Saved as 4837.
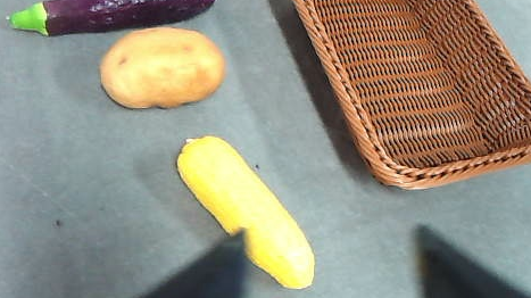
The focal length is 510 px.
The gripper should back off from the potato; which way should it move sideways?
Right.
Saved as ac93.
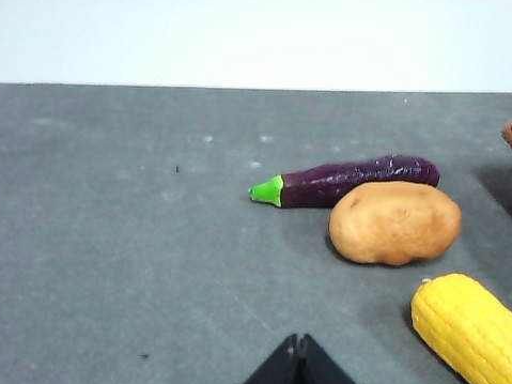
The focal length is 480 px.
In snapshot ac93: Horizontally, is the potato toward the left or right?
Right.
